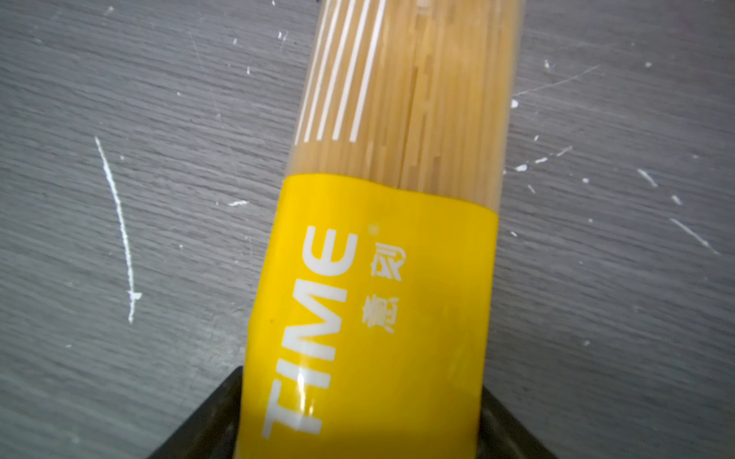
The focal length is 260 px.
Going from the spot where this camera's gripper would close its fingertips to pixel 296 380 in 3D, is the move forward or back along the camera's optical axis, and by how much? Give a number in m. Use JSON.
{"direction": "back", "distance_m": 0.029}

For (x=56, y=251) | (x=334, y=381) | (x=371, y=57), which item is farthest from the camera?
(x=56, y=251)

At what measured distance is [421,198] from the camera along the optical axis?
0.076 m

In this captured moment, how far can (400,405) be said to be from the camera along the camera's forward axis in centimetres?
6.4

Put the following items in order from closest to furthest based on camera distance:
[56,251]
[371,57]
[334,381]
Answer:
1. [334,381]
2. [371,57]
3. [56,251]

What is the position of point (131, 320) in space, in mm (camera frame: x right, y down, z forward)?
(-88, 33, 102)

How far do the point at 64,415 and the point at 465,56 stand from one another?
19.2 centimetres

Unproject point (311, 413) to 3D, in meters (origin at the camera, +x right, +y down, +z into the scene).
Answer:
(-0.010, 0.042, 0.063)

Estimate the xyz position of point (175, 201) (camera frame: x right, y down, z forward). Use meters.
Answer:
(-0.075, -0.012, 0.110)

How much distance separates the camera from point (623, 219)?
10.5 centimetres

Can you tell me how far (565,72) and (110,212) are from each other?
20.9 cm

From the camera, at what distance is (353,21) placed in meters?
0.091

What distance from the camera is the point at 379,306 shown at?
6.8cm

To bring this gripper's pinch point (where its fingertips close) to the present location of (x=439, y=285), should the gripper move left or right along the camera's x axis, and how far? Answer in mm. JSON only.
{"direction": "right", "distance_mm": 26}

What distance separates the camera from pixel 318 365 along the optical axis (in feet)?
0.214

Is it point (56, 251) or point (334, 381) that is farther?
point (56, 251)

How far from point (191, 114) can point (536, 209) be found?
0.509ft

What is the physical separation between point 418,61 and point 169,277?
122 mm

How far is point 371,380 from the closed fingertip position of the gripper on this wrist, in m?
0.034

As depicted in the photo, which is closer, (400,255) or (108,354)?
(400,255)

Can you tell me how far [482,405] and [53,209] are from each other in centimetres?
17.9

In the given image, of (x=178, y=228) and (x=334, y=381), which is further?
(x=178, y=228)

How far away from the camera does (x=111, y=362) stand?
3.94 inches

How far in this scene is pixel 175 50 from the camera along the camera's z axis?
121 mm

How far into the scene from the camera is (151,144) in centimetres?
11.4

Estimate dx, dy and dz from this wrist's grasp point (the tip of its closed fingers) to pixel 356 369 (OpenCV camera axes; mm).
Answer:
(2, -18, -30)

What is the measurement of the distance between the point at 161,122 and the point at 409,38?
0.110 meters
